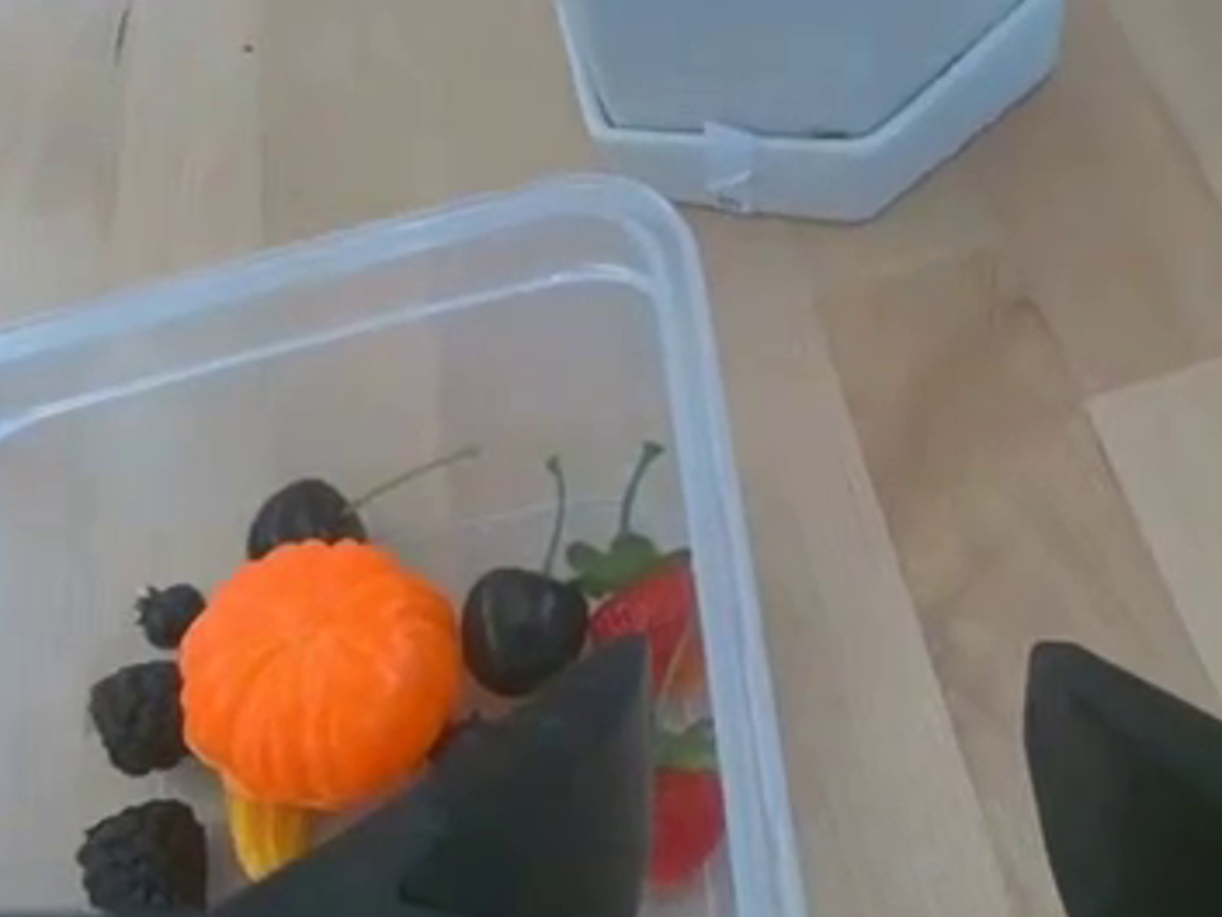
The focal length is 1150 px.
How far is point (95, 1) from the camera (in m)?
0.389
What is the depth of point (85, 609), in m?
0.252
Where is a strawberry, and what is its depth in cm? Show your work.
Position in the image: (689, 793)
Endpoints: (687, 731), (687, 884)
Size in the image = 884 - 731 = 153 px
True size ≈ 2.6 cm
Distance = focal length × true size / size in the image = 1150 × 2.6 / 153 = 19.5 cm
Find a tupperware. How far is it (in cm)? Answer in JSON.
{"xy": [64, 463], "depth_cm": 22.5}
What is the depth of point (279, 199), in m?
0.321
